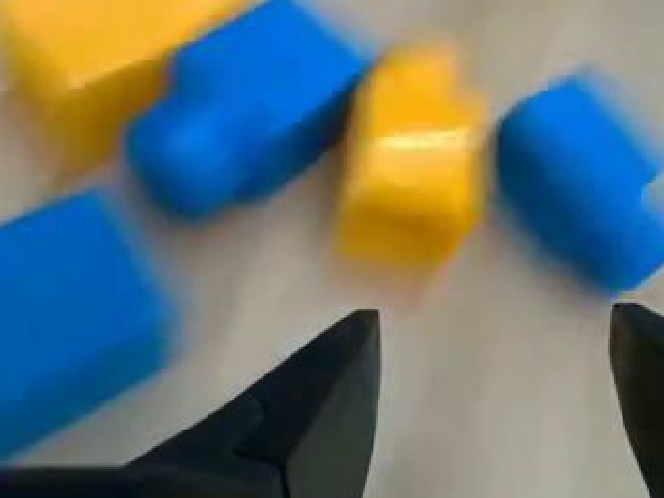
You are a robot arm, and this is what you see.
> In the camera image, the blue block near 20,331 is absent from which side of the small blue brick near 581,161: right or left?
Right.
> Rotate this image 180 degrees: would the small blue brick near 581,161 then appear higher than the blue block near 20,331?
No.
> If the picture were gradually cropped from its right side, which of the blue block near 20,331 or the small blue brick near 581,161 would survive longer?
The blue block.
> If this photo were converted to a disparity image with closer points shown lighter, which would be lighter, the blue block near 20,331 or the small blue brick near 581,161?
The blue block.
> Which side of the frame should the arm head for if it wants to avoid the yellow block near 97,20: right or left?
Right.
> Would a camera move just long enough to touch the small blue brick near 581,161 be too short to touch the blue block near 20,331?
No.
